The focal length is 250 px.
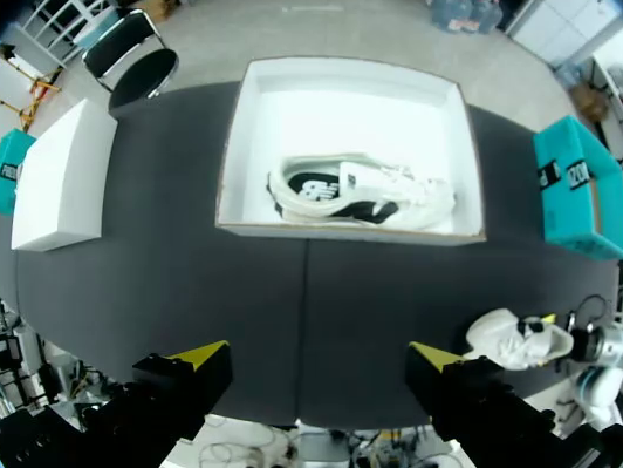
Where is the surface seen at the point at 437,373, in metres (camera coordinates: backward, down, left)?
(-0.076, 0.054, -0.049)

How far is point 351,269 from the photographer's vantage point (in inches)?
15.49

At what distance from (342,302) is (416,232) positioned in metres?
0.166

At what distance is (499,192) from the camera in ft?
1.327

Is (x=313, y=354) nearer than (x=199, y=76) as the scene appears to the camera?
Yes

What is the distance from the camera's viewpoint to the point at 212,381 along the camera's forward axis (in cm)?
8.9

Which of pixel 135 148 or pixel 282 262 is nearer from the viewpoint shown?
pixel 282 262

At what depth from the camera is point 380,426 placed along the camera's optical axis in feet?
1.168

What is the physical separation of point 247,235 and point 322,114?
10.21 inches

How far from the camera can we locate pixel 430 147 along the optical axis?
415 millimetres

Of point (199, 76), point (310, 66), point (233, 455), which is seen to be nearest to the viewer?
point (310, 66)

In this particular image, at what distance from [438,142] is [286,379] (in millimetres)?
524

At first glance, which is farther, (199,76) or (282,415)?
(199,76)

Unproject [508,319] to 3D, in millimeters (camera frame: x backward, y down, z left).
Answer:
(-331, 152, -367)

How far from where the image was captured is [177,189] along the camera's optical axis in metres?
0.418

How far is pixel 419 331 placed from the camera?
0.377m

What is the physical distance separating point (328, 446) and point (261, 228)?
44.19 inches

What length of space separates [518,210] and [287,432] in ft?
4.566

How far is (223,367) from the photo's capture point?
10.1cm

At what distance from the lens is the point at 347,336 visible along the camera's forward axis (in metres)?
0.380

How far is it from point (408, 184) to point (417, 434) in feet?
4.229

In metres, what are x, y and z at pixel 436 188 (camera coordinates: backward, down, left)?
(-0.334, -0.072, -0.186)

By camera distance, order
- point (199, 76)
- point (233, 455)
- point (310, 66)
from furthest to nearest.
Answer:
point (233, 455) → point (199, 76) → point (310, 66)
